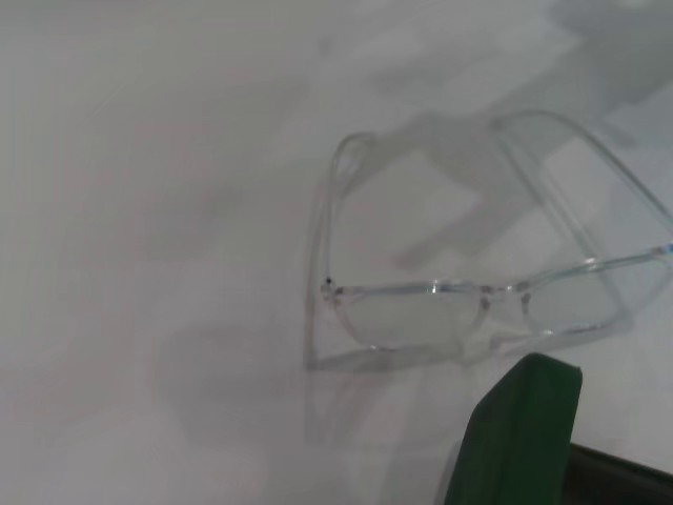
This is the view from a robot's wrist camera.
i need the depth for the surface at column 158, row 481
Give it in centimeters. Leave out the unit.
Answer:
27
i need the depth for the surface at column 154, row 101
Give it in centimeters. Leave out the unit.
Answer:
42
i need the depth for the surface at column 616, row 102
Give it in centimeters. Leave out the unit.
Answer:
36
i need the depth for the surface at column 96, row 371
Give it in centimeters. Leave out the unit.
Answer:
30
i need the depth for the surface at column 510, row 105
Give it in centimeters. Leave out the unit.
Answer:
37
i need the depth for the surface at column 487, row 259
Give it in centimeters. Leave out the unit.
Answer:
31
